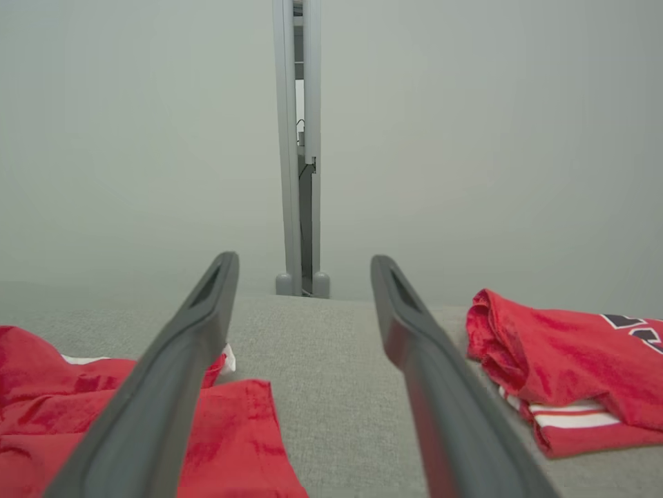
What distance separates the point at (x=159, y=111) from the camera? 69.3 centimetres.
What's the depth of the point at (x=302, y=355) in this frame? 31.8 centimetres.
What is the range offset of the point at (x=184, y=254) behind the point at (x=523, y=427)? 55.9 centimetres.
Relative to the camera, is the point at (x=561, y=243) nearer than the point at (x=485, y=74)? Nope.
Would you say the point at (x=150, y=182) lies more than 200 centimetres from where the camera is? Nope.
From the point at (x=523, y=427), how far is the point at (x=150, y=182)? 79.8 centimetres.
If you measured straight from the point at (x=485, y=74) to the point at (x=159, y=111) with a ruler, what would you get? 63.1 centimetres.
